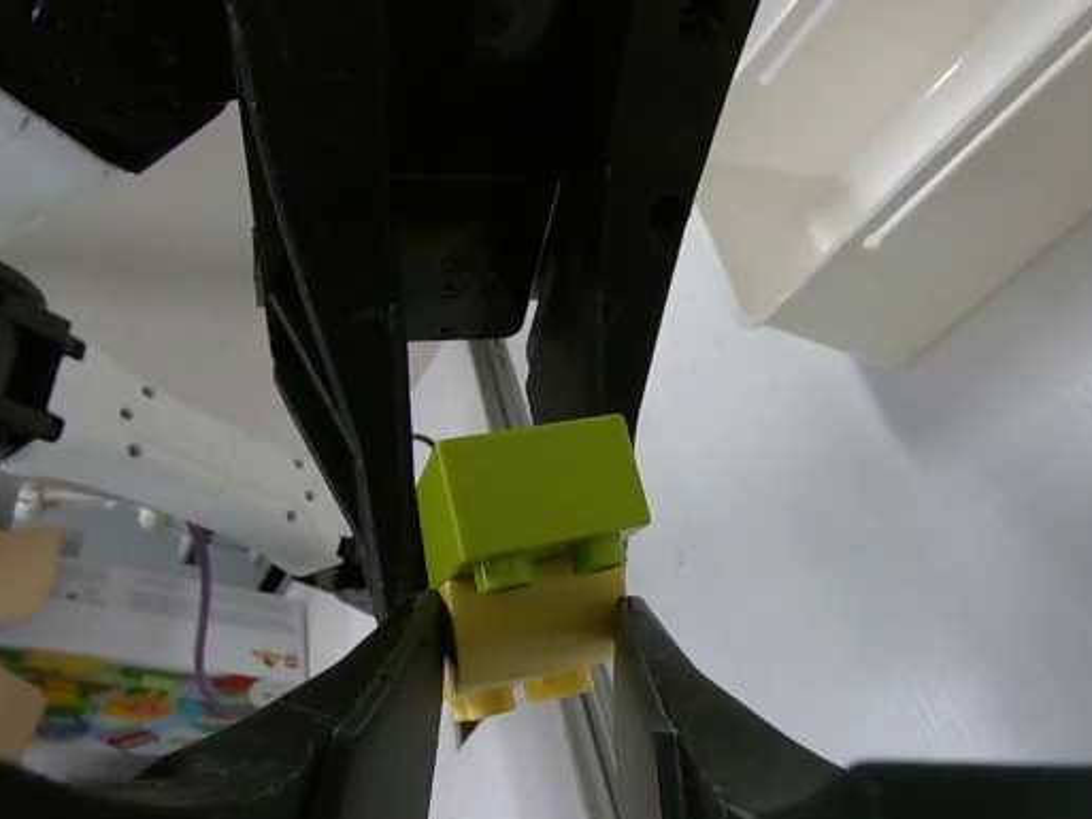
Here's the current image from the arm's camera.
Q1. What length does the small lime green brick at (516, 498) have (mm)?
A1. 36 mm

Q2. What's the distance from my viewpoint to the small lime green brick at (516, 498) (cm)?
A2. 12.9 cm

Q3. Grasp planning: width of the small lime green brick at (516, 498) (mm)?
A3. 20 mm

